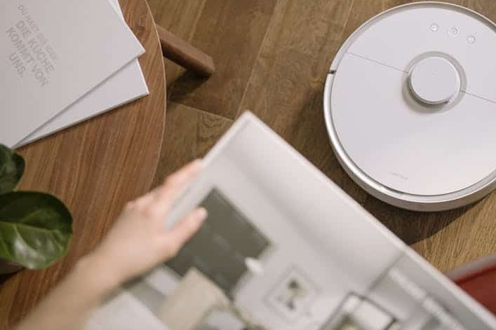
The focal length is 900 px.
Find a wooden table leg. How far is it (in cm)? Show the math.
Position in the image: (185, 53)
Opposite edges: (157, 32), (212, 73)
Size in the image = √((212 - 157)² + (73 - 32)²) = 69 px
Actual size ≈ 12.0 cm
Depth = focal length × actual size / size in the image = 900 × 12.0 / 69 = 156.5 cm
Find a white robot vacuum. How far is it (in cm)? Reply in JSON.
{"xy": [429, 106], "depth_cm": 144.6}
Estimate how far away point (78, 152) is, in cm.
131.9
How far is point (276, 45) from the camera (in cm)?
171.1
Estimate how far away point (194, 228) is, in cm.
111.2
